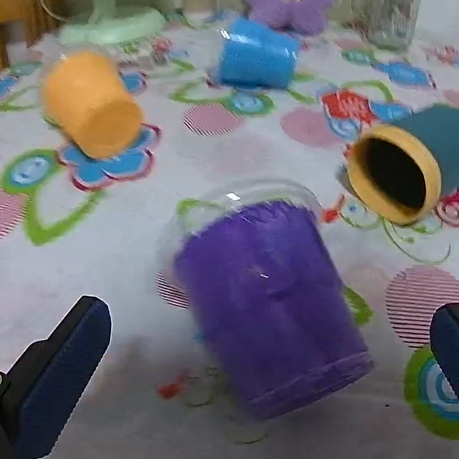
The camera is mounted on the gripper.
Depth reading at the purple cup seen at (258, 276)?
12.9 cm.
the blue cup seen at (258, 56), width
7.4 cm.
Wider than 11 cm? I mean the purple cup seen at (258, 276). Yes or no?
No.
